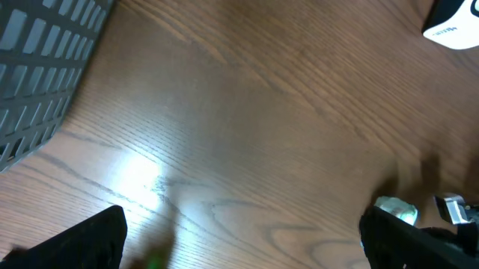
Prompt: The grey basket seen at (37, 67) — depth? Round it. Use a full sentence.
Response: The grey basket seen at (37, 67) lies at roughly 0.20 meters from the camera.

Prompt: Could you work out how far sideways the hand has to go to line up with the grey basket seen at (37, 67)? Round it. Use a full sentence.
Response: With respect to the gripper tips, the lateral displacement of the grey basket seen at (37, 67) is 0.17 meters left.

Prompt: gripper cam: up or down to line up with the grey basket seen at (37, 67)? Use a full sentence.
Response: For the jaws to point directly at the grey basket seen at (37, 67), the camera frame direction is up.

